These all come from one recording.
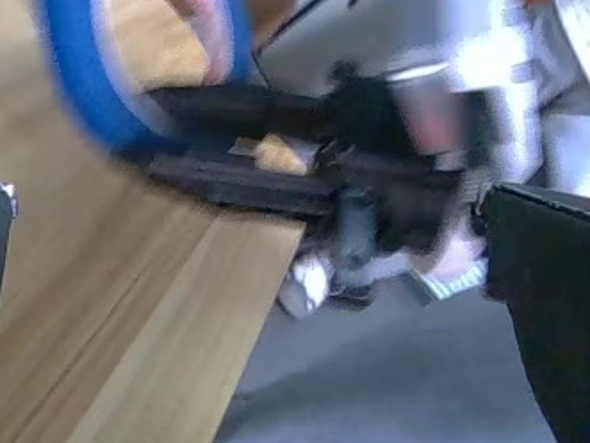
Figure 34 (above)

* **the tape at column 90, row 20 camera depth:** 208 millimetres
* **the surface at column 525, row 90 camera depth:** 201 millimetres
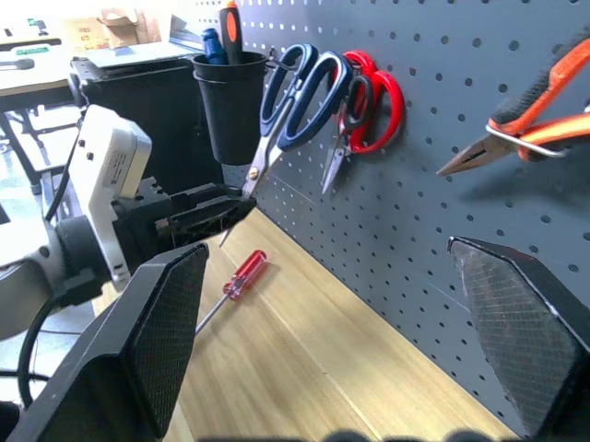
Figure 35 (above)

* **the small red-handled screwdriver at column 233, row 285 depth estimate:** 455 millimetres
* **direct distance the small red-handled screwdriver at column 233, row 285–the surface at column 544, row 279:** 408 millimetres
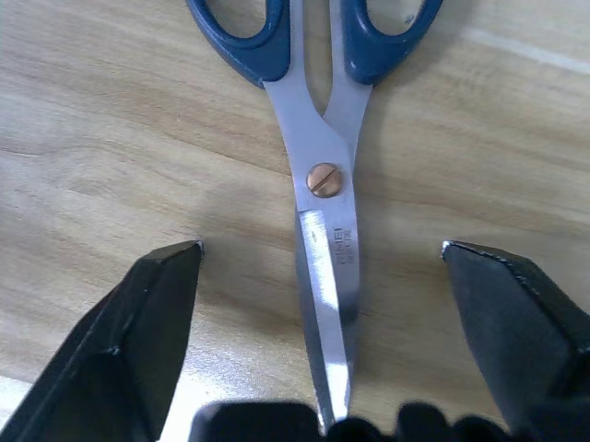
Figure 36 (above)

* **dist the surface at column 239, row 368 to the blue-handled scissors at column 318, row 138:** 71 millimetres
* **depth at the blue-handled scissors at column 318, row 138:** 101 millimetres
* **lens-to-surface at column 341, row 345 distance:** 99 millimetres
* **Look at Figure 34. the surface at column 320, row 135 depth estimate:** 239 millimetres
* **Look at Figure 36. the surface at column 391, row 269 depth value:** 107 millimetres
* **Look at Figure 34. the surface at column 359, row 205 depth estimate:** 224 millimetres
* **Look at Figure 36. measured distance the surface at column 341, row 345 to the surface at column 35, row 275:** 92 millimetres
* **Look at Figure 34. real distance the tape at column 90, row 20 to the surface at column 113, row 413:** 134 millimetres
